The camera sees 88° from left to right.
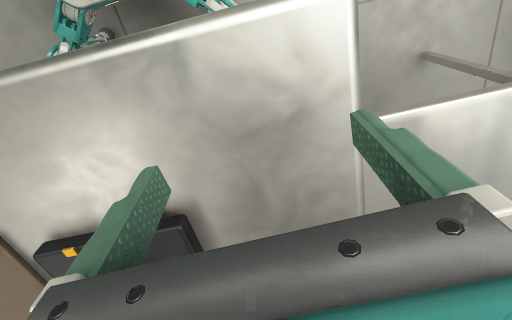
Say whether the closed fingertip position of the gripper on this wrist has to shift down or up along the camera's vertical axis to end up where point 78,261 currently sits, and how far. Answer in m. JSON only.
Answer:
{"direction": "down", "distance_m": 0.041}

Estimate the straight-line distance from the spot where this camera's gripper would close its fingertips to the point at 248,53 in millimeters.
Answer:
85

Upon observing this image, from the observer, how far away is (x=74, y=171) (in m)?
0.239

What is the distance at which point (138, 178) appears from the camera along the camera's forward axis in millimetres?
144

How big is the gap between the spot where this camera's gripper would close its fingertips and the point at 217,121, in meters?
0.079

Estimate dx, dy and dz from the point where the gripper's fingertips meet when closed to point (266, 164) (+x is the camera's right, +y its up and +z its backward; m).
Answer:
(0.011, -0.007, -0.089)

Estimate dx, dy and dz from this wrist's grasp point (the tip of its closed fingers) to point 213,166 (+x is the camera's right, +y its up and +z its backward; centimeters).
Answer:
(-3.8, -0.9, -8.8)

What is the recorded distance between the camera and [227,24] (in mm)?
184

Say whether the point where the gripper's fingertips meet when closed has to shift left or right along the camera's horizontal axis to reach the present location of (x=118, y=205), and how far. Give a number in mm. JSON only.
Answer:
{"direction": "left", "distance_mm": 64}

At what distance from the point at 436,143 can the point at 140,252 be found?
659mm

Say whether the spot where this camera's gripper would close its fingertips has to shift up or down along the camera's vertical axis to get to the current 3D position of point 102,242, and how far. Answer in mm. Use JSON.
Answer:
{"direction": "down", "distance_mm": 35}

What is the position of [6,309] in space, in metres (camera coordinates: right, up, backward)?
(-0.304, -0.182, -0.323)

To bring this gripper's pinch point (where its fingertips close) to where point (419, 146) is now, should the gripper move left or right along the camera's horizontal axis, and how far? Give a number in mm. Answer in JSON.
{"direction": "right", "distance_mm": 63}

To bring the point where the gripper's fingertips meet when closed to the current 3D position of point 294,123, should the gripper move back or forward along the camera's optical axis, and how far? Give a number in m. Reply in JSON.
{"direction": "forward", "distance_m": 0.069}

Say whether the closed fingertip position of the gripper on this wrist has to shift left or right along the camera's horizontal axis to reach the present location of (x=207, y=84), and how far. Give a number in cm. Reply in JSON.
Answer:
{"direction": "left", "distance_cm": 3.6}

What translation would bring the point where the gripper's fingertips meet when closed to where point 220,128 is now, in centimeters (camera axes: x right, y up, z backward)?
(-2.9, 2.3, -7.0)

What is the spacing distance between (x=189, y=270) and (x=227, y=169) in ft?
0.591

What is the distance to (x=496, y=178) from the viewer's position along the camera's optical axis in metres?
0.643

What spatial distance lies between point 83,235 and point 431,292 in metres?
0.310

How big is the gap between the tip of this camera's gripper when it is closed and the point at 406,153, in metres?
0.079
